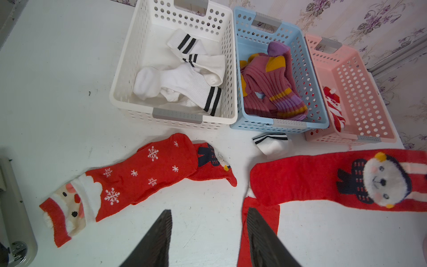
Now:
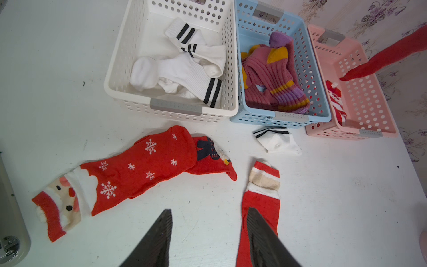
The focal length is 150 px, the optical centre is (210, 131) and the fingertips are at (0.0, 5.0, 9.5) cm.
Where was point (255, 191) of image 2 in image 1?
[255, 197]
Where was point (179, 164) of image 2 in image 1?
[180, 171]
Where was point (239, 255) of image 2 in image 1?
[239, 261]
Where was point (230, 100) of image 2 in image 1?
[229, 107]
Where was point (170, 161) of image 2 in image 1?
[171, 168]
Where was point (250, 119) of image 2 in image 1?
[250, 126]
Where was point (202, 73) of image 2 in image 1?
[202, 82]
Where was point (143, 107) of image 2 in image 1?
[146, 116]
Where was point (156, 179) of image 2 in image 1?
[157, 185]
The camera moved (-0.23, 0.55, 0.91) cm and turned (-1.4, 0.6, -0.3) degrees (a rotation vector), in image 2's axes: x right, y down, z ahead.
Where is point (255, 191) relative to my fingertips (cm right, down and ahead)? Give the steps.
Same point in image 1: (255, 197)
Lens distortion: small
With the camera's turn undone = (255, 197) rotated by (1.4, -0.6, 0.3) degrees = (253, 193)
Parallax in x = 253 - 255 = -2 px, too small to triangulate
Depth ≈ 30.2 cm
Right of the camera ≈ 9.1 cm
Down from the camera ≈ 11.3 cm
From the fingertips = (right, down, depth) - fingertips = (9.1, 11.3, 30.2) - (0.0, 5.0, 9.5) = (9.1, 6.3, 20.7) cm
Between the fingers? no
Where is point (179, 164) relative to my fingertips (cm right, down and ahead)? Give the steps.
Same point in image 1: (180, 171)
Lens distortion: small
With the camera's turn undone = (180, 171) rotated by (1.4, -0.6, 0.3) degrees = (178, 167)
Parallax in y = 167 - 164 = 3 px, too small to triangulate
Depth ≈ 26.2 cm
Right of the camera ≈ -5.5 cm
Down from the camera ≈ 5.4 cm
From the fingertips = (right, down, depth) - fingertips = (-5.5, 5.4, 26.2) - (0.0, 5.0, 9.5) = (-5.5, 0.4, 16.7) cm
Between the fingers? no
